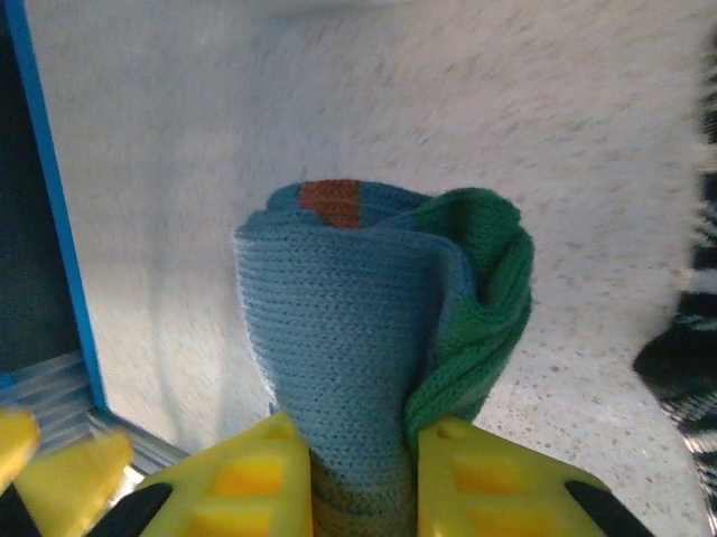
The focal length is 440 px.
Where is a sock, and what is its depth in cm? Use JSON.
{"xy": [384, 293], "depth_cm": 7.7}
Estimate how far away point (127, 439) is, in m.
0.25
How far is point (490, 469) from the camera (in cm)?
7.1
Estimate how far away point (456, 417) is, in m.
0.09
